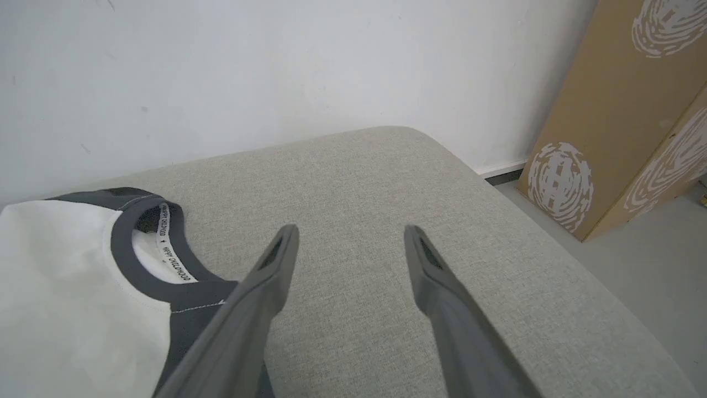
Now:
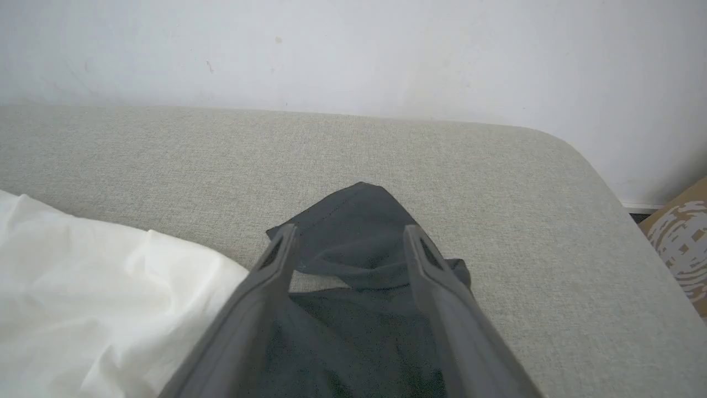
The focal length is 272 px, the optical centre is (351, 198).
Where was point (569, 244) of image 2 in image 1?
[403, 197]
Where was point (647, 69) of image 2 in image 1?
[457, 58]
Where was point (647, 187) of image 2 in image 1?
[510, 147]
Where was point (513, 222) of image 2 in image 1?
[357, 194]
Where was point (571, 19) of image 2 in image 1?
[381, 36]
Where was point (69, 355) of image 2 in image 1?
out of view
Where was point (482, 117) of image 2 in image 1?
[352, 128]
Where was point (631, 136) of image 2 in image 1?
[474, 111]
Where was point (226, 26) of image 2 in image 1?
[90, 107]
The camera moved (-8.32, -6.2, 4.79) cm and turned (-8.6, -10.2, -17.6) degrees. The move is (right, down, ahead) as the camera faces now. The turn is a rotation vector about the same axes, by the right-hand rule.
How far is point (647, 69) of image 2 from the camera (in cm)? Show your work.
Match in image 1: (457, 58)
Lens distortion: too large to triangulate
Depth by eye ≈ 41.8 cm
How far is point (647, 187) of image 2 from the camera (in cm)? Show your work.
Match in image 1: (510, 147)
Lens distortion: too large to triangulate
Depth by eye ≈ 63.1 cm
